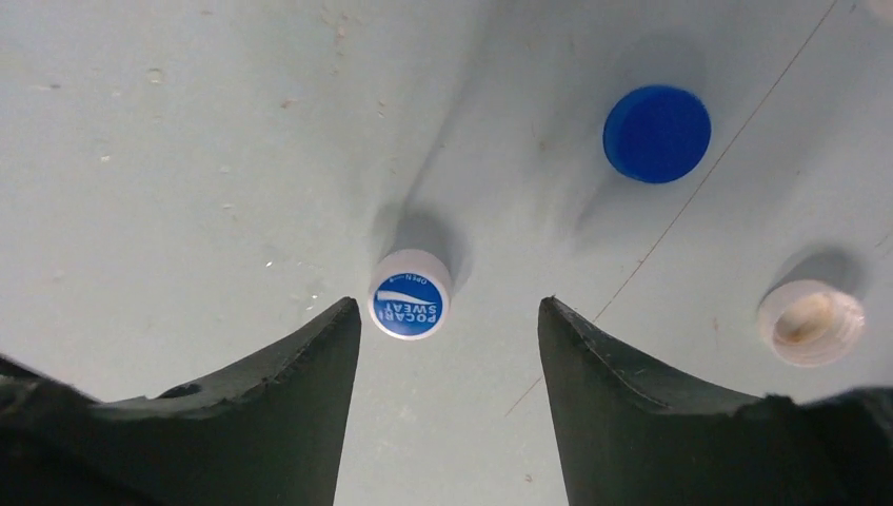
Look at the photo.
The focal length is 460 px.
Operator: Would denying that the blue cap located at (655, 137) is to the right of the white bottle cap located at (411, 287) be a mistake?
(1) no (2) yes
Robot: 2
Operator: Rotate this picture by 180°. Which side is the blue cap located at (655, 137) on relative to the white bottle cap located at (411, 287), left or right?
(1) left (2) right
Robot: 1
